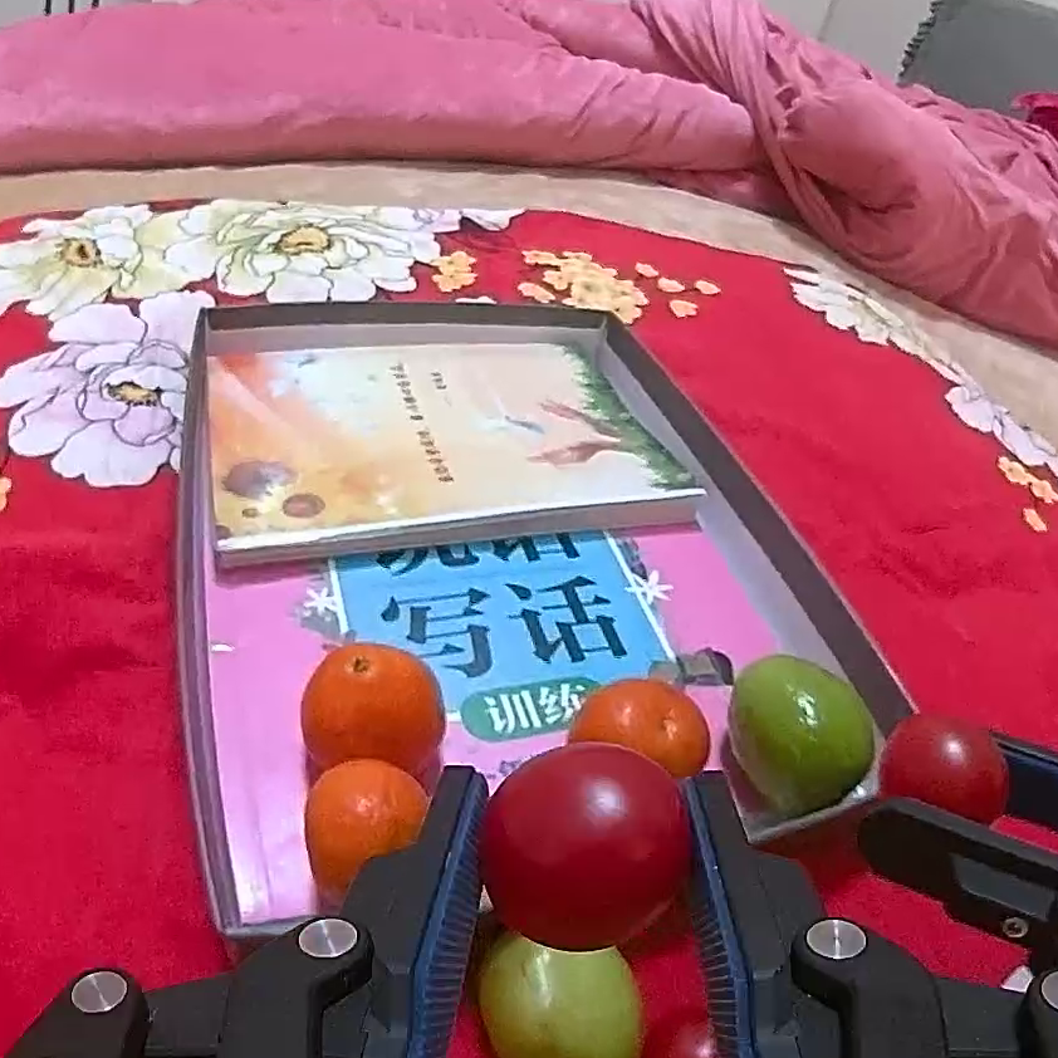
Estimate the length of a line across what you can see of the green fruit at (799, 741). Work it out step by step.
Real size: about 5.2 cm
Endpoints: (748, 663), (839, 802)
Size in pixels = sqrt((839 - 748)^2 + (802 - 663)^2) = 166 px
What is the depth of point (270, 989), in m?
0.068
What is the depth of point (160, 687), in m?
0.217
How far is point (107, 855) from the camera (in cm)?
17.7
